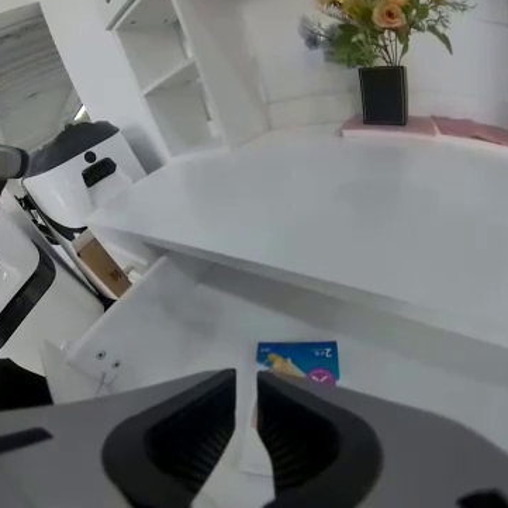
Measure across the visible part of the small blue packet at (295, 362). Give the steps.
Actual span ≈ 8.8 cm
Edges: (256, 362), (338, 362)
Span in the image = 338 - 256 = 82 px
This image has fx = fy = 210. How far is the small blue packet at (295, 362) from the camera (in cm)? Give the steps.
Distance = focal length · actual span / span in the image = 210 · 8.8 / 82 = 22.5 cm
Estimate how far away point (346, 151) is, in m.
0.318
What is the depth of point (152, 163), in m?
1.140
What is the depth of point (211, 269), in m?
0.374
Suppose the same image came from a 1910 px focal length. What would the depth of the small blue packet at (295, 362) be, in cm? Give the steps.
Distance = focal length · actual span / span in the image = 1910 · 8.8 / 82 = 205.0 cm
